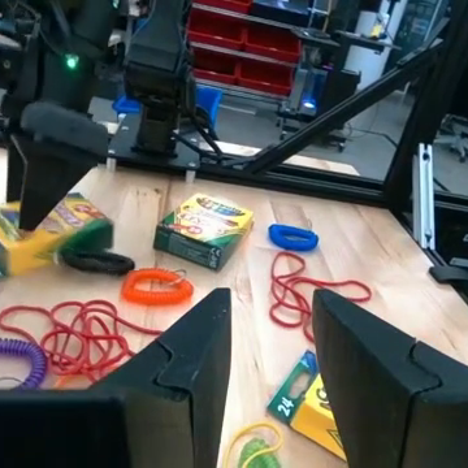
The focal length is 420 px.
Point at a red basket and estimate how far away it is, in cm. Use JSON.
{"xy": [272, 43], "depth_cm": 348.7}
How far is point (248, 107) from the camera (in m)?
3.775
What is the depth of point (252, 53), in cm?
350.5
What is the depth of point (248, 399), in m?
0.286
